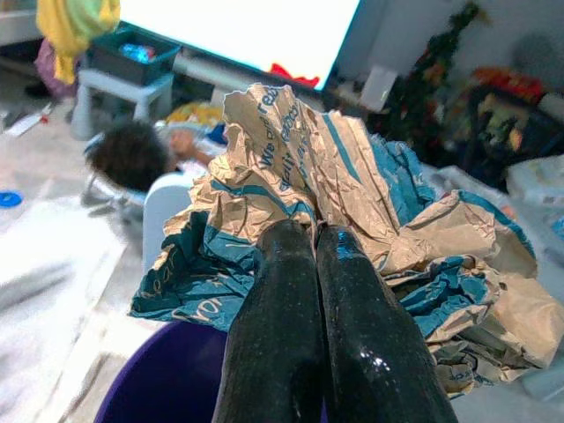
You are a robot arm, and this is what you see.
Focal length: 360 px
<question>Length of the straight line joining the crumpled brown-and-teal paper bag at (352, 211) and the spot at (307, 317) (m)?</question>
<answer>roughly 0.067 meters</answer>
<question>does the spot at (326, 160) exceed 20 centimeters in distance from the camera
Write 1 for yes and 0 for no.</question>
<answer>0</answer>
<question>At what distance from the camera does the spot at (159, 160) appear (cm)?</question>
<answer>roughly 85.6 centimeters</answer>
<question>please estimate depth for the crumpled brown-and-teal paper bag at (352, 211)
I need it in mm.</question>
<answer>roughly 122 millimeters</answer>
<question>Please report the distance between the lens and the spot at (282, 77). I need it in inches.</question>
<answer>roughly 65.9 inches</answer>
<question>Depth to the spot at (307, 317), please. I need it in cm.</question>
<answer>roughly 6.1 centimeters</answer>
